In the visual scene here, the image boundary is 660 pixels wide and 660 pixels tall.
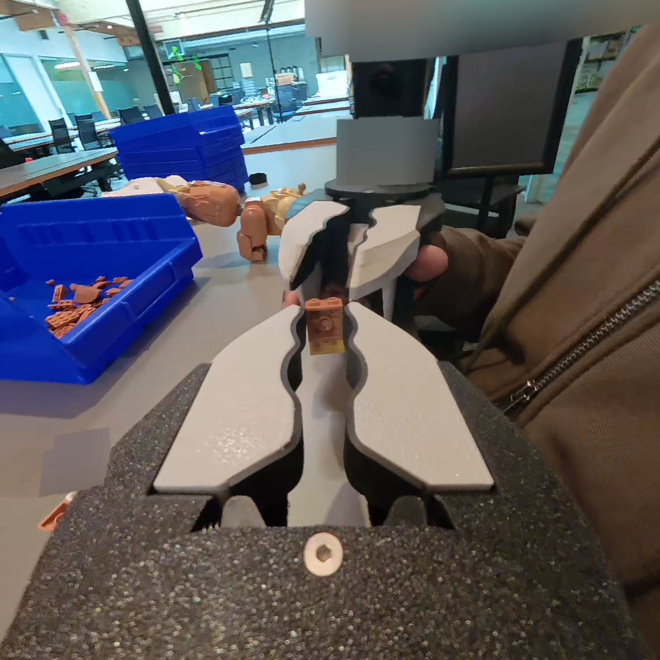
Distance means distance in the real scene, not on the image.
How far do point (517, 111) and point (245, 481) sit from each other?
931mm

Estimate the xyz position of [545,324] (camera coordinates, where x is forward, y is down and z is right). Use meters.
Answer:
(0.185, -0.002, 0.122)

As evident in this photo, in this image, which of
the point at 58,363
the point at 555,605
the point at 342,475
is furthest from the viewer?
the point at 58,363

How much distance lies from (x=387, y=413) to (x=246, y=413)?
0.111 ft

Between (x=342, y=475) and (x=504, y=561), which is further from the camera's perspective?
(x=342, y=475)

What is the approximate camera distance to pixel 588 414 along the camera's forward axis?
14.6cm

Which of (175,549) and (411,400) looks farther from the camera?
(411,400)

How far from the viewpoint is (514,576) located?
0.05 meters

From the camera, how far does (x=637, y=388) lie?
5.03 inches

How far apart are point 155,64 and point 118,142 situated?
2.157 feet

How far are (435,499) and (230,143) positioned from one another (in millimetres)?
1091

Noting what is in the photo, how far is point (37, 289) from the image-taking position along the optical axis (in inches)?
17.22

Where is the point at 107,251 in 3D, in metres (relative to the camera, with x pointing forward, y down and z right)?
(0.420, -0.100, -0.288)

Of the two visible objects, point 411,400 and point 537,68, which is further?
point 537,68

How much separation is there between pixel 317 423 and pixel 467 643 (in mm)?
185

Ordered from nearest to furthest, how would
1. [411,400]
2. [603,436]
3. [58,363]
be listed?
[411,400], [603,436], [58,363]

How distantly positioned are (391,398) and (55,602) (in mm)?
70

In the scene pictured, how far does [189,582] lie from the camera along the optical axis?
0.152 ft

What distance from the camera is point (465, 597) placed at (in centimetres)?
4.5

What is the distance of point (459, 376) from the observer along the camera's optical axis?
91 millimetres

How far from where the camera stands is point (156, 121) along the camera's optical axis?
0.84 metres

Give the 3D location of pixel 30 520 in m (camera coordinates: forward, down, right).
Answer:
(0.188, 0.112, -0.175)

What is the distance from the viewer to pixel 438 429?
7.4 centimetres
